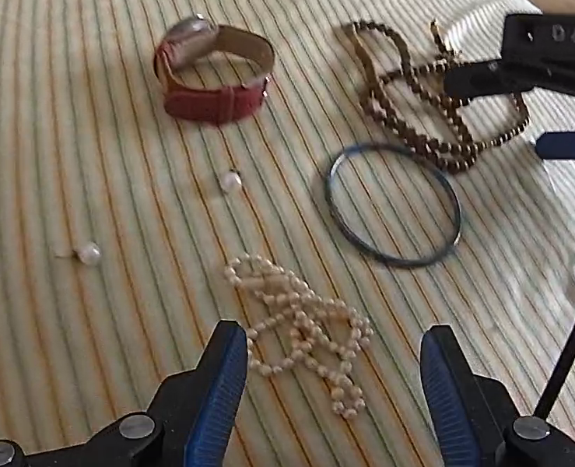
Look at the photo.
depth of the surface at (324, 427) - 15.9 centimetres
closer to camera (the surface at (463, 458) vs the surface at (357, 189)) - The surface at (463, 458)
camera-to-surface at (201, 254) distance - 18.3 centimetres
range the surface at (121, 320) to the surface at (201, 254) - 4.1 centimetres
